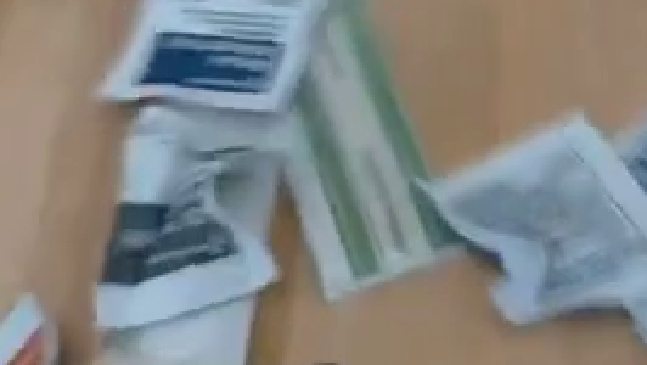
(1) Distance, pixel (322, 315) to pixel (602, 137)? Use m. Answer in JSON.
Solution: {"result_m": 0.082}
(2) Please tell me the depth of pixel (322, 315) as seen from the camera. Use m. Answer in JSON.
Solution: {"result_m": 0.188}
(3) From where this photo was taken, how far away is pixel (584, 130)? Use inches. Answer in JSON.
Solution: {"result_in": 7.6}
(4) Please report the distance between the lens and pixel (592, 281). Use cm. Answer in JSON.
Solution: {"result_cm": 17.0}
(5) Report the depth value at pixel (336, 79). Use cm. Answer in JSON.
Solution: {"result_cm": 21.4}
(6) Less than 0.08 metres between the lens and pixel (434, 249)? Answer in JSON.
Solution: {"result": false}
